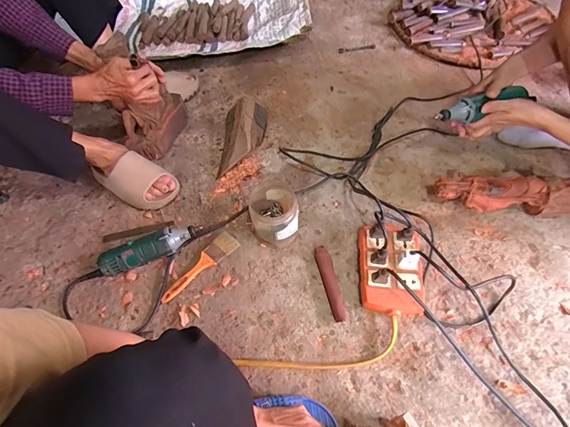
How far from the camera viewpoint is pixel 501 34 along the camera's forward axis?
3.558ft

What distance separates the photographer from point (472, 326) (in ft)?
2.00

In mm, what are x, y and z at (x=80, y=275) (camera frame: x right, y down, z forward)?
(-420, 127, 684)

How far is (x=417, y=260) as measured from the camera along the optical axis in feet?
2.12

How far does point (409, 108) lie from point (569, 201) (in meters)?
0.43

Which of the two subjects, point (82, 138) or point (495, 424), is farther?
point (82, 138)

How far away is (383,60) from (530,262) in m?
0.72

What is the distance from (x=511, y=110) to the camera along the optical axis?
0.67 m

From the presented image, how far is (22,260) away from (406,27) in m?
1.27

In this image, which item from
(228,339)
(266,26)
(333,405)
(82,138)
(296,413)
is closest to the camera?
(296,413)

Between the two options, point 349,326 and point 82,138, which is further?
point 82,138

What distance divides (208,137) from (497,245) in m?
0.71

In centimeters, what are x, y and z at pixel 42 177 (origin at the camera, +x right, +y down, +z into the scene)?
(-60.5, -8.9, 83.0)

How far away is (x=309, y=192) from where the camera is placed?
786 mm

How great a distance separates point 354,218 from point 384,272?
0.18 meters

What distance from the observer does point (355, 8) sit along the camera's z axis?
125.1 cm

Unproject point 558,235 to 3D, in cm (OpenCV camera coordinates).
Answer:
(56.1, 4.6, 71.5)

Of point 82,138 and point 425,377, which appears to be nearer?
point 425,377

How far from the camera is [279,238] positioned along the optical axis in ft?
2.17

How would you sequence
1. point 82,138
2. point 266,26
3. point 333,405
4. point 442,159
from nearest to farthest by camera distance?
1. point 333,405
2. point 82,138
3. point 442,159
4. point 266,26

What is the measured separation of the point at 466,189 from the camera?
2.327 ft

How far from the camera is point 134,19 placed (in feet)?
3.95

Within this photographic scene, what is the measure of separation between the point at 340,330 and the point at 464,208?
390 millimetres
